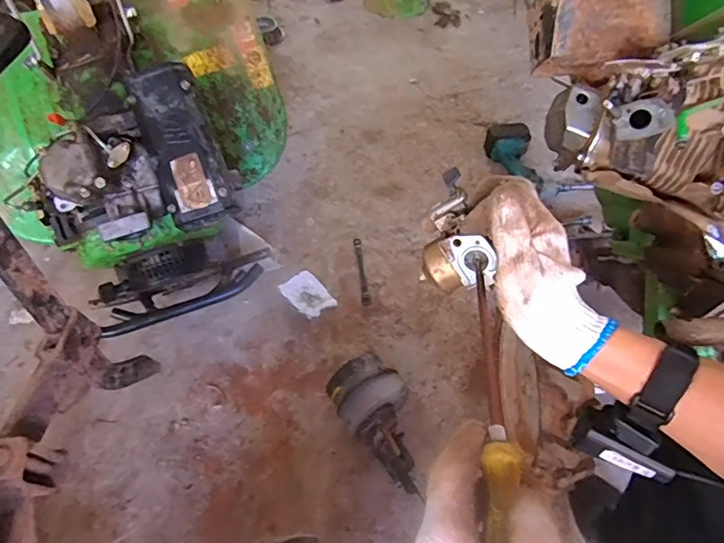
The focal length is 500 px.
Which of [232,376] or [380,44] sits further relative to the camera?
[380,44]

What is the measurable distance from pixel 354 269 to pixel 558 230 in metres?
0.818

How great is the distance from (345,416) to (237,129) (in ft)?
2.129

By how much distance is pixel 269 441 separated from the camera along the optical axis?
0.913 m

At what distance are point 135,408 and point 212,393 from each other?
5.59 inches

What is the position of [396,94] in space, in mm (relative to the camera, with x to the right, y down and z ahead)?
(115, -590, 1670)

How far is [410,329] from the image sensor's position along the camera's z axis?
3.436 feet

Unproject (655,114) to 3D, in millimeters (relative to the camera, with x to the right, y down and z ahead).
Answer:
(294, -158, 503)

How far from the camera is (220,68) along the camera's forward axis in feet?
3.500

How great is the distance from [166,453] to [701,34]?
3.222 ft

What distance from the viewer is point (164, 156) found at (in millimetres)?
757

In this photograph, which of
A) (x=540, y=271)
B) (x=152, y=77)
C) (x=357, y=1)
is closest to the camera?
(x=540, y=271)

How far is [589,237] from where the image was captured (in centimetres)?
99.4

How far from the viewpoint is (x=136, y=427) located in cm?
92.5

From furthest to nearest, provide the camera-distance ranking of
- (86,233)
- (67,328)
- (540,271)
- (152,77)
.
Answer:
(86,233), (152,77), (67,328), (540,271)

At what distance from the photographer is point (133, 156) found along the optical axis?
0.784 meters

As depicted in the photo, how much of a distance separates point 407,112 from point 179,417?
3.754 ft

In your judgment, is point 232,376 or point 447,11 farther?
point 447,11

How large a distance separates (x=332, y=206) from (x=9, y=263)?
33.05 inches

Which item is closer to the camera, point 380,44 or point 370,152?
point 370,152

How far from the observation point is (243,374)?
1.009m

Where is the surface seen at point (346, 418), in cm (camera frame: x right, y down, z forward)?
(-2.7, 25.4, 86.3)

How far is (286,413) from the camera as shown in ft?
3.100
